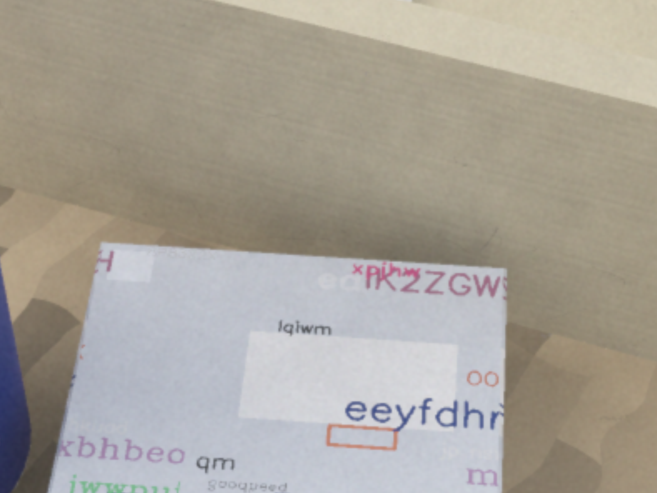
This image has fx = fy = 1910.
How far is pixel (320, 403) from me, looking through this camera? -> 14.6 in
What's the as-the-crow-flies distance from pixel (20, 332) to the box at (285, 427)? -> 3.1 in
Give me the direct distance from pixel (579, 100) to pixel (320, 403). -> 3.0 in
